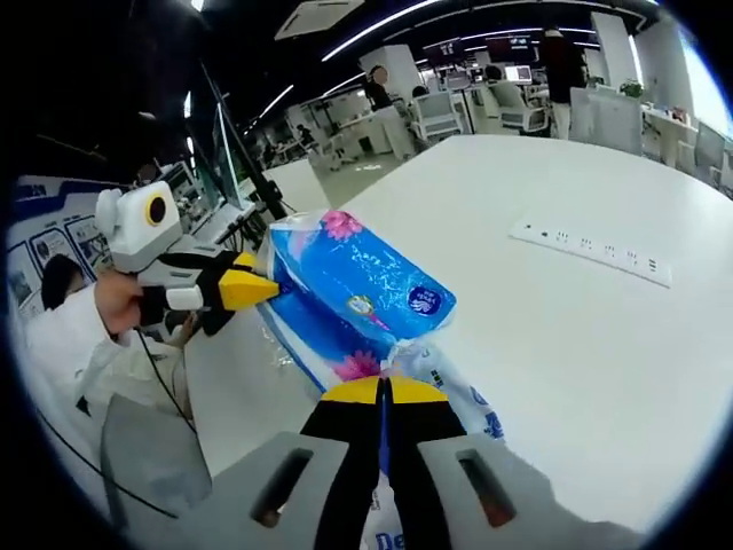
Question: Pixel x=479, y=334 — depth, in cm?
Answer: 24.3 centimeters.

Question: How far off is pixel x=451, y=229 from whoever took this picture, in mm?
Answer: 401 millimeters.

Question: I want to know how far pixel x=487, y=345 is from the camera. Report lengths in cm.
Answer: 22.9 centimeters.

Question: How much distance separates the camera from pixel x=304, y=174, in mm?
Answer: 1902 millimeters.

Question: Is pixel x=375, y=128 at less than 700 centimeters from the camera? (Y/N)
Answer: Y.

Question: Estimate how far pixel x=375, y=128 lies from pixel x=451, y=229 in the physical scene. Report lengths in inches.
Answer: 160.6 inches.

